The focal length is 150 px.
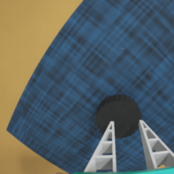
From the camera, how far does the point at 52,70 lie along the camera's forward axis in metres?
0.161

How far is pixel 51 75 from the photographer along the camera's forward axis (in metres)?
0.164

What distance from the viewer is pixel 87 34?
140mm

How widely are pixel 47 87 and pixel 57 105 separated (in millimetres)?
25

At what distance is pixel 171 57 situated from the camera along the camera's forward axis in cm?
13.2

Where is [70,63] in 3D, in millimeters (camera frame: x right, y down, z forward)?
(-18, -25, 155)

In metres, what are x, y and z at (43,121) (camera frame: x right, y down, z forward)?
(-0.060, 0.046, 0.191)

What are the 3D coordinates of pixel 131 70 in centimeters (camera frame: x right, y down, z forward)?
(4.6, -1.7, 14.5)

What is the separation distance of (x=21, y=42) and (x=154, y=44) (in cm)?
14.9

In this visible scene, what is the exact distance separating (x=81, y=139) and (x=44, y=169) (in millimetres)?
123

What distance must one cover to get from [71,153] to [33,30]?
0.175 m

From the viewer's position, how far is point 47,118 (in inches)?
7.38

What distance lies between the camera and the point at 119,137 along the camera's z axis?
0.159 metres

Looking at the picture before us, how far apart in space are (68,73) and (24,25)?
0.078 meters

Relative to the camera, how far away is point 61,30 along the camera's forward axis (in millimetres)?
144

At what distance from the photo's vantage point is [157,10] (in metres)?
0.118

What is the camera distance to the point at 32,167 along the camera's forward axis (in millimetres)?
245
